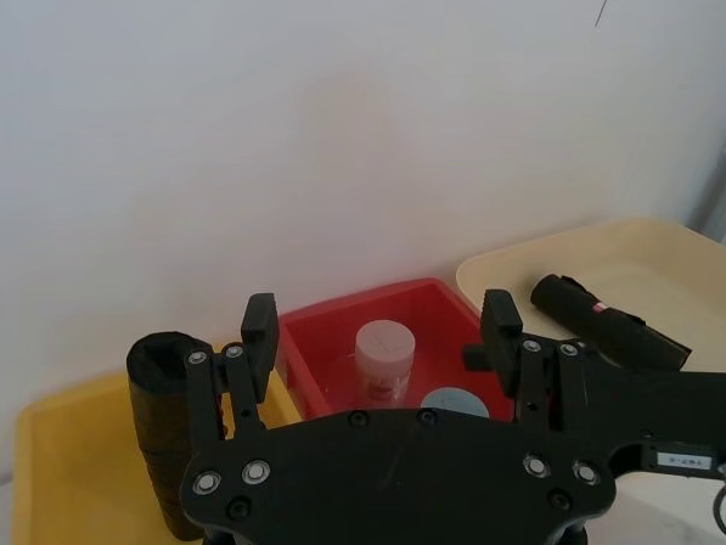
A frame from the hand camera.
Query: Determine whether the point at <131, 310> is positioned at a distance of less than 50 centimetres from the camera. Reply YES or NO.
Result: YES.
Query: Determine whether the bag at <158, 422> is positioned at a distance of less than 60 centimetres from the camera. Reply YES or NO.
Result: YES.
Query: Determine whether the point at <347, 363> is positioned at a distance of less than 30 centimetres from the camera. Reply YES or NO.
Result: NO.
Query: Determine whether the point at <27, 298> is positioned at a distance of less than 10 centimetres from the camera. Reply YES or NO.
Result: NO.
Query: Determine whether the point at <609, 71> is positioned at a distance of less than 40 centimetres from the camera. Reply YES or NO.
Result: NO.
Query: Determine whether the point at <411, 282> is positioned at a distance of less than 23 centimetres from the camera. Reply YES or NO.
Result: NO.
